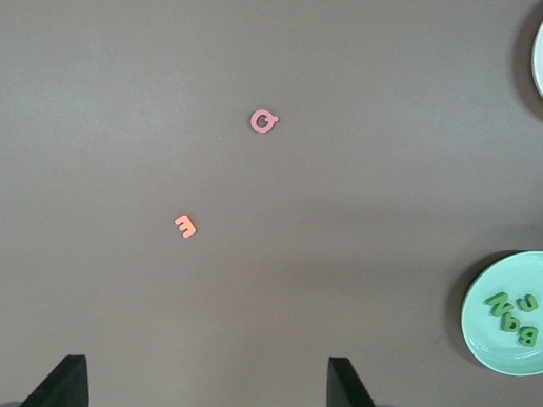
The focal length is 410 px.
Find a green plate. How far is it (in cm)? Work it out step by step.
Position in the image: (527, 273)
Endpoints: (514, 255), (514, 374)
Size in pixels = 374 - 255 = 119 px
True size ~ 18.8 cm
Depth = focal length * true size / size in pixels = 410 * 18.8 / 119 = 64.8 cm
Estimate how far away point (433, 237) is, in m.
0.618
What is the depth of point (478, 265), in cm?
62.4
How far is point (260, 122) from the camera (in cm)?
59.2
